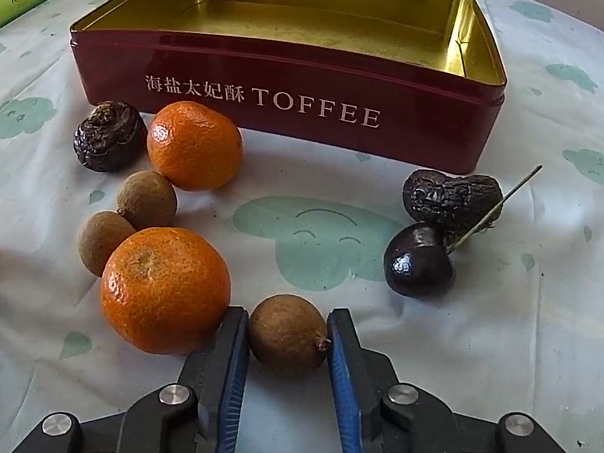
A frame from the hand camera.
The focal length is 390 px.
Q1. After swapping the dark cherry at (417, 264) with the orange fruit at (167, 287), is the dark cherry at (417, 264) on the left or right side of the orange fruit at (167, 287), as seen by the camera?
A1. left

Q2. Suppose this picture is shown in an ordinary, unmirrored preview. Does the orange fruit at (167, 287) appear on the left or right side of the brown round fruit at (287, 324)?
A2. left

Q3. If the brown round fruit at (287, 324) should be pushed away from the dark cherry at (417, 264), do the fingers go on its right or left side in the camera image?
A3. right

